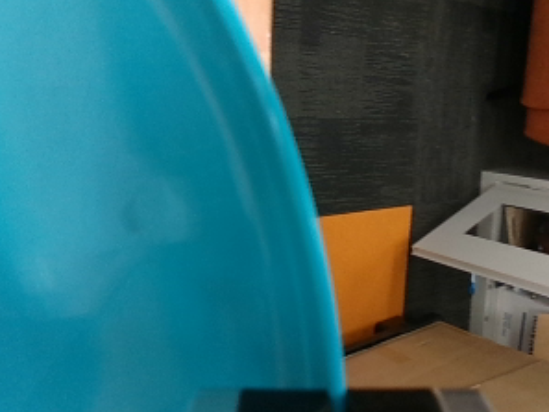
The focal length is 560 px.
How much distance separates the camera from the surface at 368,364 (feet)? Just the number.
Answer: 4.7
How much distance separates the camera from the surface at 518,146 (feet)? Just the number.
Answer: 6.4
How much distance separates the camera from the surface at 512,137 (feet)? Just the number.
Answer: 6.3
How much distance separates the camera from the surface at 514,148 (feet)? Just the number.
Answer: 6.4
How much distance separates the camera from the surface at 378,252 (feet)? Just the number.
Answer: 5.4
